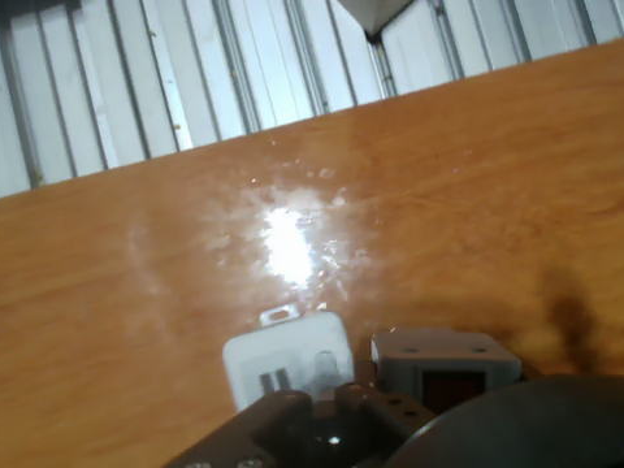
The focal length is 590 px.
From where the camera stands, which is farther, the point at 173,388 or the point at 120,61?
the point at 120,61

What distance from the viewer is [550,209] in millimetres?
365

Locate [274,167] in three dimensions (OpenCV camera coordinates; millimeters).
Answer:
(-23, -42, 371)

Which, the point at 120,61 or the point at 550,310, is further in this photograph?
the point at 120,61

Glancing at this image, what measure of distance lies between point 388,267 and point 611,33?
0.696 feet

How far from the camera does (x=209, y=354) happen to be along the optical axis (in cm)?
36.0

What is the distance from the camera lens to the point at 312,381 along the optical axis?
0.326 m

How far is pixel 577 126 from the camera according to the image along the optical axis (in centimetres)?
36.9

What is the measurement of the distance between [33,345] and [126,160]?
12.5cm

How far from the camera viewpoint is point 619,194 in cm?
36.5

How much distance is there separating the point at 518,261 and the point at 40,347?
29.6 cm

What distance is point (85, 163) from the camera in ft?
1.235

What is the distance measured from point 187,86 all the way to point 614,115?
0.273 metres

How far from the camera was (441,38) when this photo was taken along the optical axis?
379mm

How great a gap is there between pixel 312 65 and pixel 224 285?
0.496ft

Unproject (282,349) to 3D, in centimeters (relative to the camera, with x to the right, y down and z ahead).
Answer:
(-1.6, 6.4, 32.8)

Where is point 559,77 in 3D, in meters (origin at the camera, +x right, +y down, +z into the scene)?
(0.158, -0.100, 0.372)

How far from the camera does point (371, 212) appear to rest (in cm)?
36.7

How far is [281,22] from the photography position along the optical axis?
15.06 inches

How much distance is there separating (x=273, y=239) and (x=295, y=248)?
1.5 centimetres
